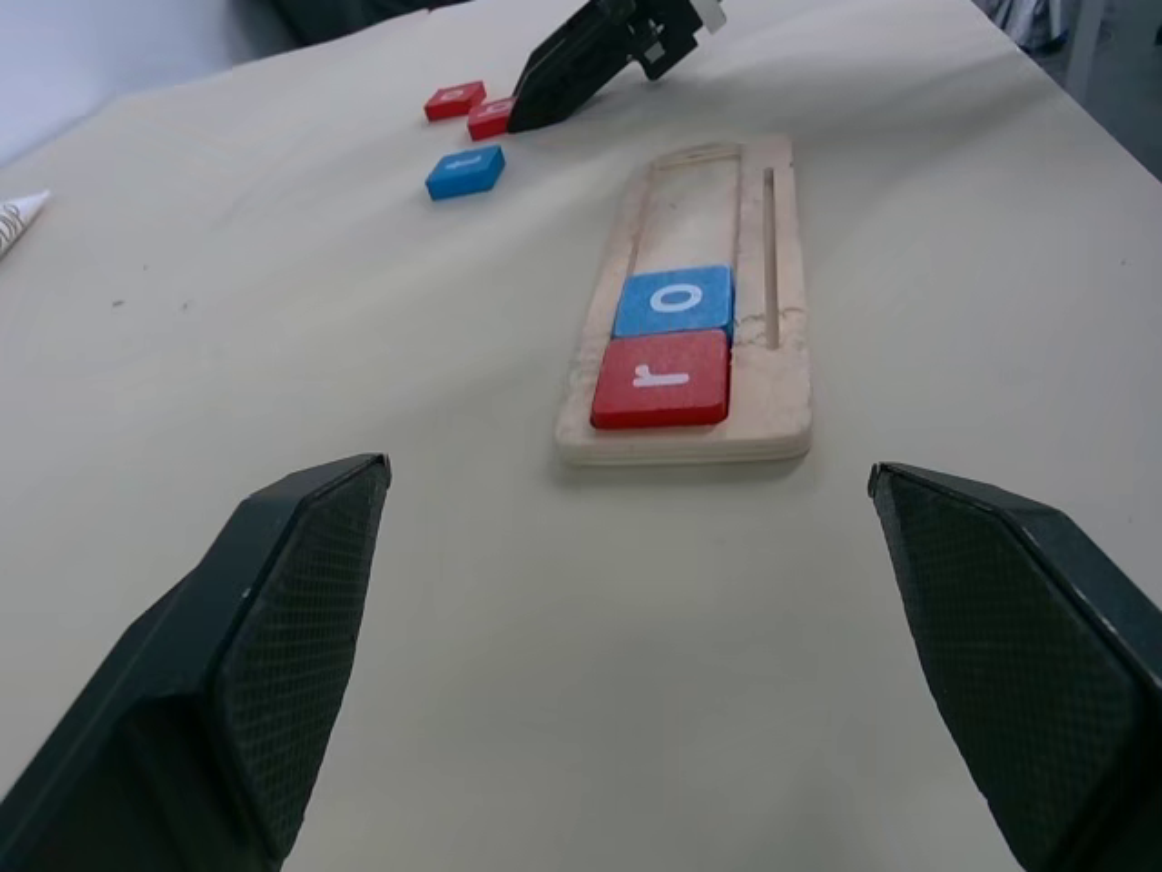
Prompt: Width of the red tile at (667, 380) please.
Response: 3.5cm

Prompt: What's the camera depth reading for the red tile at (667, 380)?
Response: 19.0cm

